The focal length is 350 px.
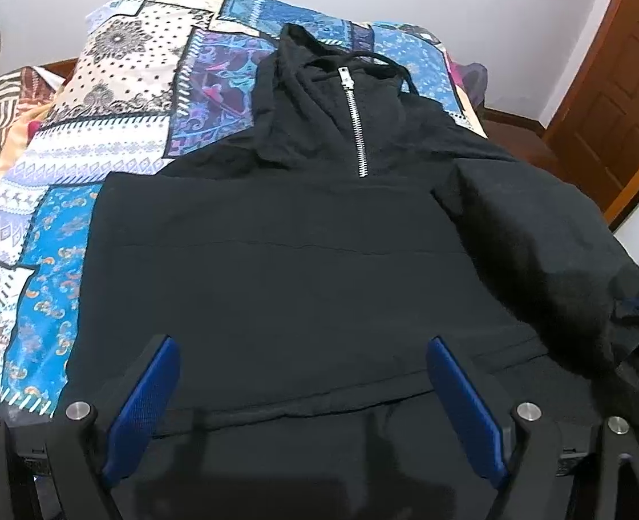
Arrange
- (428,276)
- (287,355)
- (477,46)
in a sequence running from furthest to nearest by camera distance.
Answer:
(477,46), (428,276), (287,355)

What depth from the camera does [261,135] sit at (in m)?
0.31

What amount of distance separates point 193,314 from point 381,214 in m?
0.17

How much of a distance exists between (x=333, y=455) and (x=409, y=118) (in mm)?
300

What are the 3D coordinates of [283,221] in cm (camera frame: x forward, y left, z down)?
(27.9, 2.9, -3.1)

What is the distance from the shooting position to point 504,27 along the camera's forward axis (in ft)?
4.27

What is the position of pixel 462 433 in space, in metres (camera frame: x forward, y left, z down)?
(0.081, -0.039, 0.047)

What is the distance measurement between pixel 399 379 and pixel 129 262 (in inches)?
8.50

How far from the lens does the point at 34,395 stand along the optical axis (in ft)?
0.62

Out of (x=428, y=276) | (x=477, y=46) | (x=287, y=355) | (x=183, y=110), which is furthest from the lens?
(x=477, y=46)

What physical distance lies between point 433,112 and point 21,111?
2.759 feet

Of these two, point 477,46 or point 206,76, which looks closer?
point 206,76

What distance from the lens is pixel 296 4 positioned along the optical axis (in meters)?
1.10

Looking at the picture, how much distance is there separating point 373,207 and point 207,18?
0.46 meters

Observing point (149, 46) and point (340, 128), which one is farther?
point (149, 46)

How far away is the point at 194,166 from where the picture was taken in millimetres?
307

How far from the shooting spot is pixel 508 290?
24.4 cm

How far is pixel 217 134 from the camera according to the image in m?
0.37

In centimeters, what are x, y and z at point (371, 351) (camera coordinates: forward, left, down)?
(21.8, -3.4, 5.9)

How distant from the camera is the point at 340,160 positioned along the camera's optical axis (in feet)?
1.01

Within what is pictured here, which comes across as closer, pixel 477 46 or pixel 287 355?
pixel 287 355

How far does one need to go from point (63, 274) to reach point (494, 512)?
0.34 metres

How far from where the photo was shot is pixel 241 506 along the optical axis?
0.504ft
